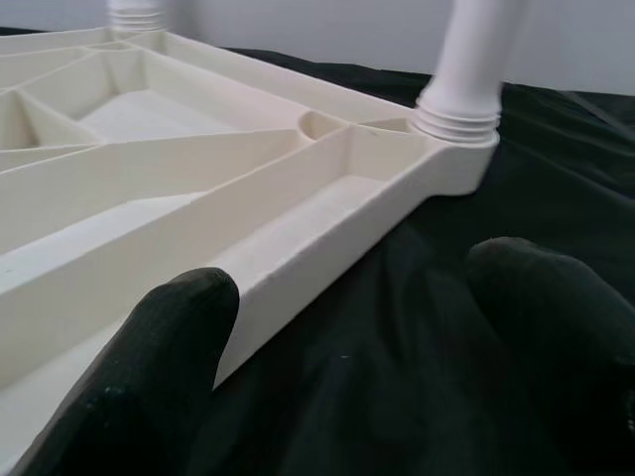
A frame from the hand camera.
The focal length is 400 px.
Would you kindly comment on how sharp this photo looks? The photo looks somewhat soft, with blur most noticeable in the background.
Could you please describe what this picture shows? Two dark gripper fingers are in front of a white plastic piece with ribs and upright legs, resting on a black sheet against a pale wall.
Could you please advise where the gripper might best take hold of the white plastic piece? By its raised outer edge
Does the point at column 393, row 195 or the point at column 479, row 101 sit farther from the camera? the point at column 479, row 101
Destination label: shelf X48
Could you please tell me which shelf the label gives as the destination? X48
